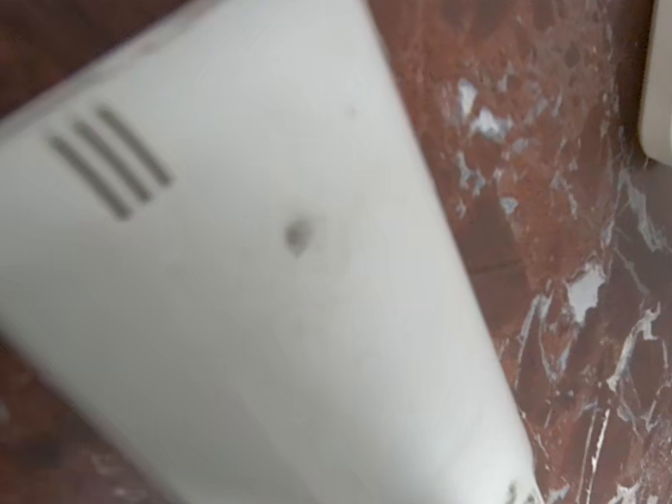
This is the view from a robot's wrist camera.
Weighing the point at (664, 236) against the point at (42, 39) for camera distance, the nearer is the point at (42, 39).
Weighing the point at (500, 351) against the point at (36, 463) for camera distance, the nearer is the point at (36, 463).
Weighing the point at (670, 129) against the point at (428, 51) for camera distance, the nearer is the point at (428, 51).
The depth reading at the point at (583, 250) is 15.2 cm.
